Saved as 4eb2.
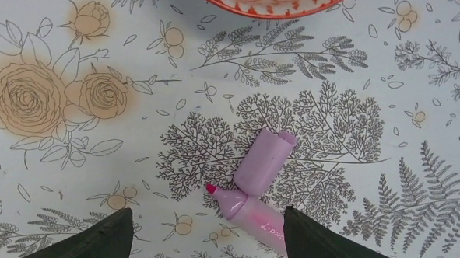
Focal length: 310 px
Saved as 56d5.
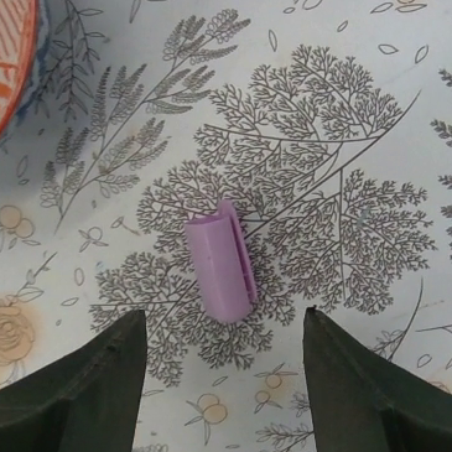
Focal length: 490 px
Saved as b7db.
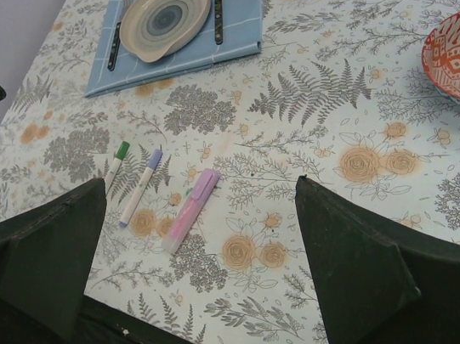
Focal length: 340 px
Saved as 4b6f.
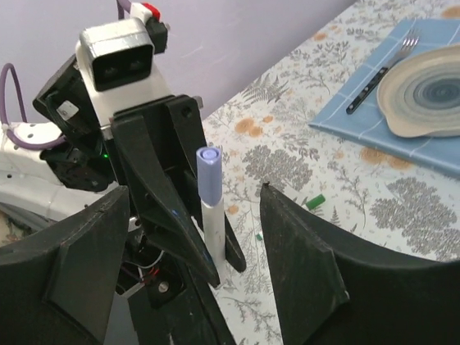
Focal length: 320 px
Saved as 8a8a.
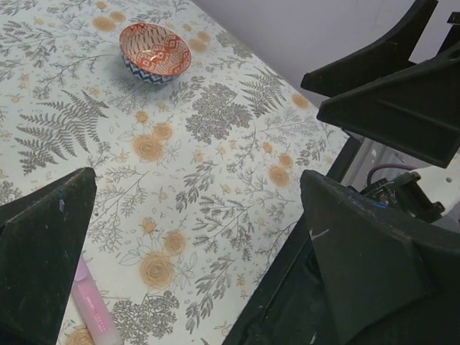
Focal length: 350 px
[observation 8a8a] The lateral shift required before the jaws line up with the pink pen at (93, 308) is 4 inches to the left.
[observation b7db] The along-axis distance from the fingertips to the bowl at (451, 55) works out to 9 inches.
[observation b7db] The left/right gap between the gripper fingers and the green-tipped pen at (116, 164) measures 5 inches to the left.
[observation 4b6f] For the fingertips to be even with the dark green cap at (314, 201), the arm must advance 7 inches.
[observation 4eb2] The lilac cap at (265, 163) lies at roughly 7 inches from the camera.
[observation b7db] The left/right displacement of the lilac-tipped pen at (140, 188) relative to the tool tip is 4 inches to the left.
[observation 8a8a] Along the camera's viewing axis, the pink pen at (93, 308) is 14 inches out.
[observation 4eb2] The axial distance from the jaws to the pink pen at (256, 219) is 1 inch.
